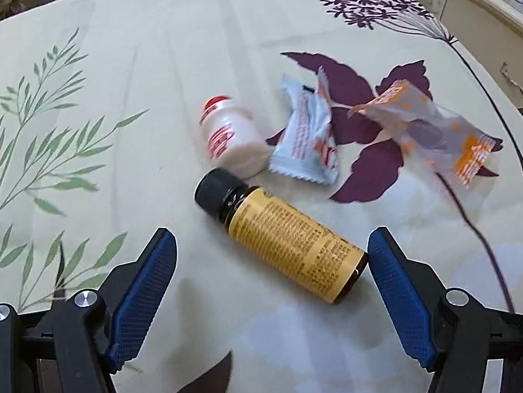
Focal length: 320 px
Grasp planning: width of the cylindrical yellow-labelled bottle at (280, 235) in centimetres?
2.3
Find which of the cylindrical yellow-labelled bottle at (280, 235) and the table at (73, 211) lies farther from the camera.
table
need distance the cylindrical yellow-labelled bottle at (280, 235) to the table at (73, 211)
In centimetres, please.
10.4
